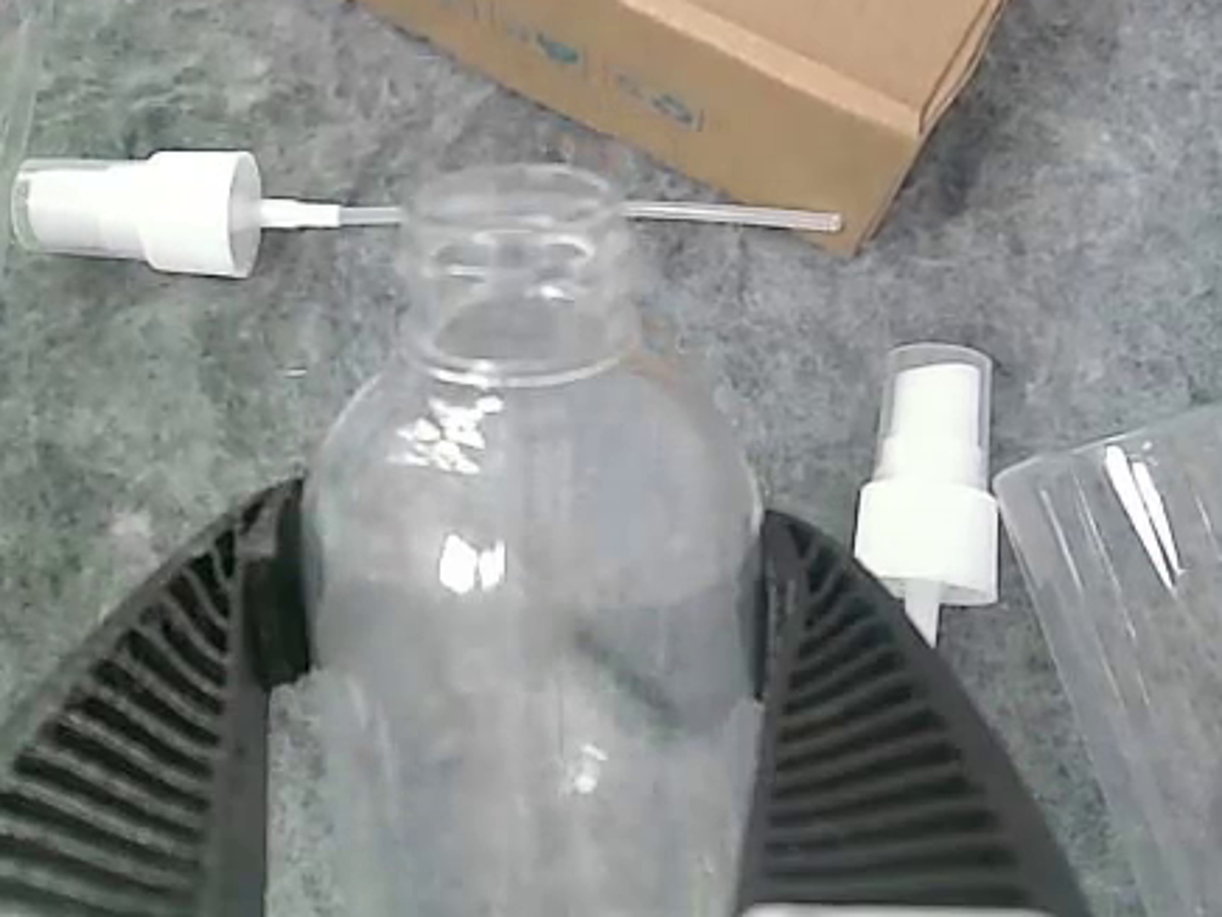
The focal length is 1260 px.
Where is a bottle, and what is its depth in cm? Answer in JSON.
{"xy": [536, 503], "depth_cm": 11.4}
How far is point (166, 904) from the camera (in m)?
0.08
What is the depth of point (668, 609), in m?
0.12
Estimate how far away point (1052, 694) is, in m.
0.22
